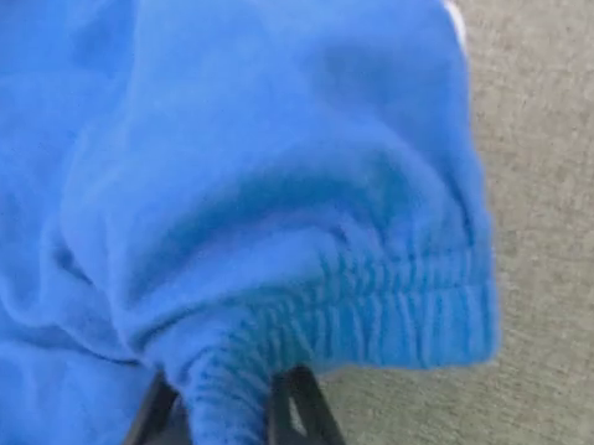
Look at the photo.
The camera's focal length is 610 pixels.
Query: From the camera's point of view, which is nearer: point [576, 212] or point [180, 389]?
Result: point [180, 389]
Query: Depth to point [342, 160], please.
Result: ~9 centimeters
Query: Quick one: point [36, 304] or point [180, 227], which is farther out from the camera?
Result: point [36, 304]
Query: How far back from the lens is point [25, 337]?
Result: ~15 centimeters
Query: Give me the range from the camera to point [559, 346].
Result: ~15 centimeters
